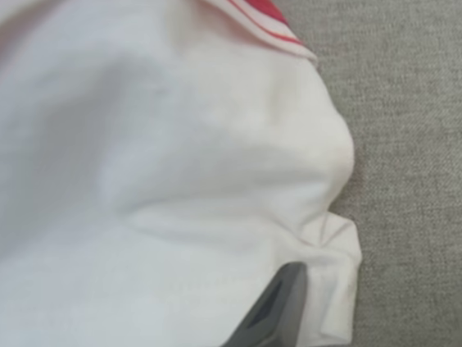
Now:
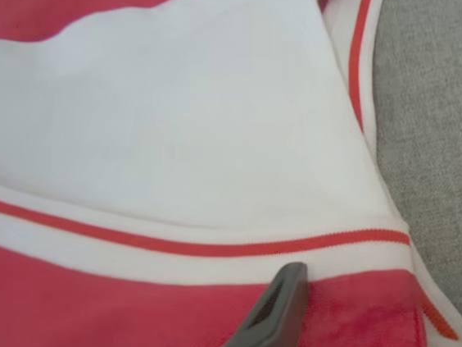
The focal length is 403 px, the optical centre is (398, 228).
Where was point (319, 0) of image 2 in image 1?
out of view
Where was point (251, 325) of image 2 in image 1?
on the gripper
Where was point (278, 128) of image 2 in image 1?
out of view
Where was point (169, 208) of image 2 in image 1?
out of view
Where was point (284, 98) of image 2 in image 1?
out of view
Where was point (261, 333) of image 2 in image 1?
on the gripper
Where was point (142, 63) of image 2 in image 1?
out of view
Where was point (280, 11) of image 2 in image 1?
out of view
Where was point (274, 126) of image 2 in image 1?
out of view
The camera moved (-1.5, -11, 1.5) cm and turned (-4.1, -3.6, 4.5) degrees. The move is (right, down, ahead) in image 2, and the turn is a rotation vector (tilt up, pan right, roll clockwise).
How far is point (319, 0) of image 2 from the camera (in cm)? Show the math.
Match in image 1: out of view, so can't triangulate
Depth ~ 14.0 cm
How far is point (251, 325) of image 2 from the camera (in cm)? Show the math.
Match in image 1: it moves with the camera, so can't triangulate
Depth ~ 8.2 cm
